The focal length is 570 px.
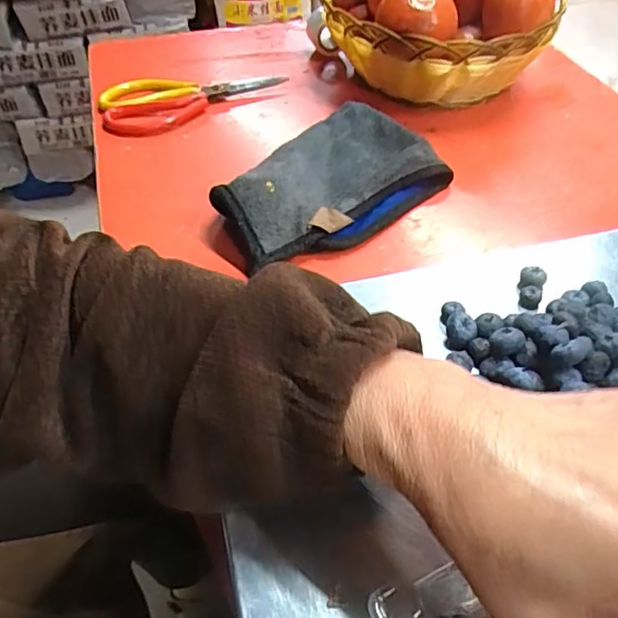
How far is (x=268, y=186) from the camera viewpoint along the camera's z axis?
0.46 meters

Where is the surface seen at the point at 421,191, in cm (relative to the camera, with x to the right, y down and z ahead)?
(10.4, -10.7, 51.9)

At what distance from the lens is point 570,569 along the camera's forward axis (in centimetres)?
16.2

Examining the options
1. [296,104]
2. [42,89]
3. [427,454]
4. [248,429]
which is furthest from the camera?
[42,89]

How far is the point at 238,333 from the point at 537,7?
1.678 ft

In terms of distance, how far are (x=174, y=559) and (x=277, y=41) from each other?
701mm

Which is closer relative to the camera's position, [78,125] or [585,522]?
[585,522]

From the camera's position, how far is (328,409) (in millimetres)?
210

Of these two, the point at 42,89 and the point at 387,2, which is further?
the point at 42,89

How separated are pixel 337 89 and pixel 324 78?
0.04 metres

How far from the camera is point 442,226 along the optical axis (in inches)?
19.54

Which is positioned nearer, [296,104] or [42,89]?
[296,104]

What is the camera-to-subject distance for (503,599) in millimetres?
177

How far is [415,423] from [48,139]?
5.945ft

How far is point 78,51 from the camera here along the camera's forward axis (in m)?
1.67

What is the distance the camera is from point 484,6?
1.918 ft

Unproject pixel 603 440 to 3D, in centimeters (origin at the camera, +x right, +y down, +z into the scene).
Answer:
(9.8, 4.4, 18.3)

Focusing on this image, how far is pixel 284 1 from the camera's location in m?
1.70

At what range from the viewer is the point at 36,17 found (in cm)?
152.9

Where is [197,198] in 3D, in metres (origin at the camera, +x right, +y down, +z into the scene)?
(-0.111, -0.110, 0.584)

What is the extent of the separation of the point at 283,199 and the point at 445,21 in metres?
0.29

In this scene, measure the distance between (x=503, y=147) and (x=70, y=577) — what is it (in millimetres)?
576

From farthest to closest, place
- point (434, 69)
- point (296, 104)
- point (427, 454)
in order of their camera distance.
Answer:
1. point (296, 104)
2. point (434, 69)
3. point (427, 454)
